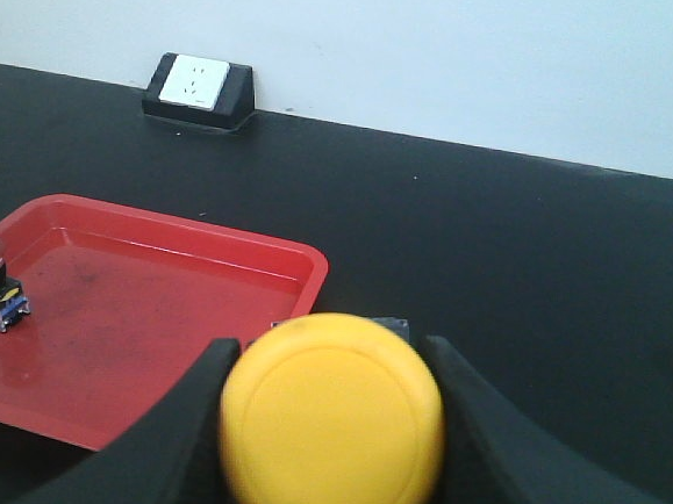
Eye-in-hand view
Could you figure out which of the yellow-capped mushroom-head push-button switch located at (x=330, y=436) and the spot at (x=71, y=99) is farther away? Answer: The spot at (x=71, y=99), by depth.
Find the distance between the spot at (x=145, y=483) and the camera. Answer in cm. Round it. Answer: Somewhere near 7 centimetres.
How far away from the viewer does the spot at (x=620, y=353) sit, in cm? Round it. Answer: It's roughly 53 centimetres from the lens.
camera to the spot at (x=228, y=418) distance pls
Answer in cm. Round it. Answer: That's 9 centimetres.
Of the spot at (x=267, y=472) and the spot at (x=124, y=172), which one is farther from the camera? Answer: The spot at (x=124, y=172) is farther.
